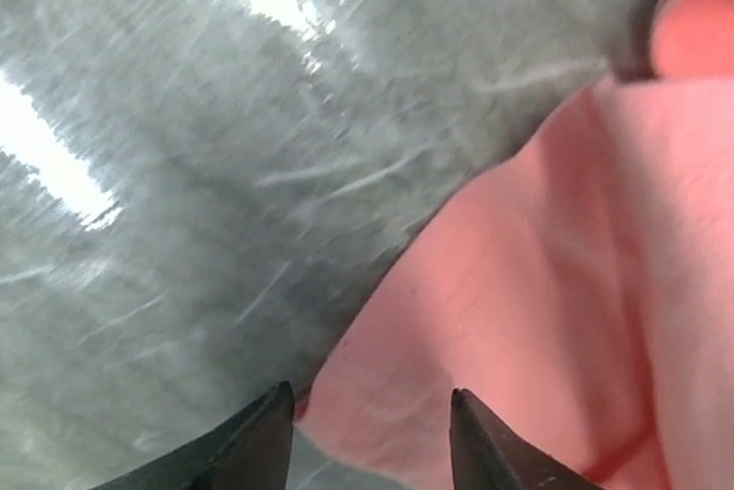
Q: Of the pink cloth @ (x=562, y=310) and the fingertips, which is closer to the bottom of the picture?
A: the fingertips
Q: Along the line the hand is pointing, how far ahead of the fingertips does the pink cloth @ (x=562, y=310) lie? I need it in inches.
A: 0.9 in
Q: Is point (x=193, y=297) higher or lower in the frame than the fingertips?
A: higher
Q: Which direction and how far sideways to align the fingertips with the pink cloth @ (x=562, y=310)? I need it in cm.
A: 5.1 cm to the right
